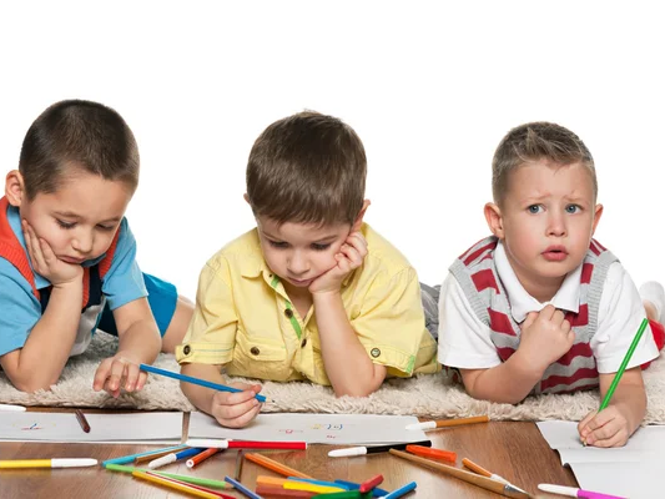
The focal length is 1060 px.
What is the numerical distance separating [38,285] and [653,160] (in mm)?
2593

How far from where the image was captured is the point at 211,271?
1894 millimetres

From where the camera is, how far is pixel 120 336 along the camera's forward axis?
203cm

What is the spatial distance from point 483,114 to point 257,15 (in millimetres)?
895

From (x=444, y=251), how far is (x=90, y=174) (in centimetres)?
195

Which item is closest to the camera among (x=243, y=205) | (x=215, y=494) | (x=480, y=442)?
(x=215, y=494)

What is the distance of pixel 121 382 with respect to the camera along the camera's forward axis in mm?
1733

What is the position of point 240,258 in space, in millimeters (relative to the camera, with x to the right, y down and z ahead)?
(-165, 17, 1884)

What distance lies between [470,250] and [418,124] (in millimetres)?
2012

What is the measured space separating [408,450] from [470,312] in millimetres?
348

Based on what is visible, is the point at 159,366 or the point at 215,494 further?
the point at 159,366

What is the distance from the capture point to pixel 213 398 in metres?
1.68

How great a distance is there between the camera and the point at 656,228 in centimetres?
362

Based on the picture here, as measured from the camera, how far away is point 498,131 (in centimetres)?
385

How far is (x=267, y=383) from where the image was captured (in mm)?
1926

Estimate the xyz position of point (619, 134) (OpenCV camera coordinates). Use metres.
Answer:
(1.04, -0.42, 3.84)

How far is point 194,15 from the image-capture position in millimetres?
3840

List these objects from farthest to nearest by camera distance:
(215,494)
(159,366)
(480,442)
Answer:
(159,366), (480,442), (215,494)

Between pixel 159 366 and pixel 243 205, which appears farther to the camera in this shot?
pixel 243 205

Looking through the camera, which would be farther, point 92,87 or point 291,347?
point 92,87

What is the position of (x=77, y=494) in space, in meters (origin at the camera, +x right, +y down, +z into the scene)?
(-0.33, 0.32, 1.38)

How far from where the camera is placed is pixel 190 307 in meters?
2.39

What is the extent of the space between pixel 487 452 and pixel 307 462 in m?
0.28
